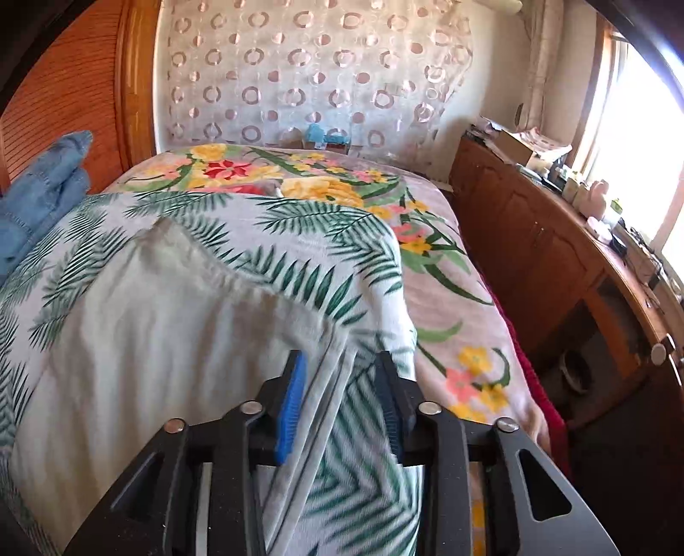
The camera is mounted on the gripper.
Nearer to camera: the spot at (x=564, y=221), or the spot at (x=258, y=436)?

The spot at (x=258, y=436)

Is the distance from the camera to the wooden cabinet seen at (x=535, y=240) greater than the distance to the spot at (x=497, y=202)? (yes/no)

No

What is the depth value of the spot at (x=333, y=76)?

1.44 m

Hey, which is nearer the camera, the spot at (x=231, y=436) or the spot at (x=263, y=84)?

The spot at (x=231, y=436)

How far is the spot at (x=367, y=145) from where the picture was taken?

1.78 m

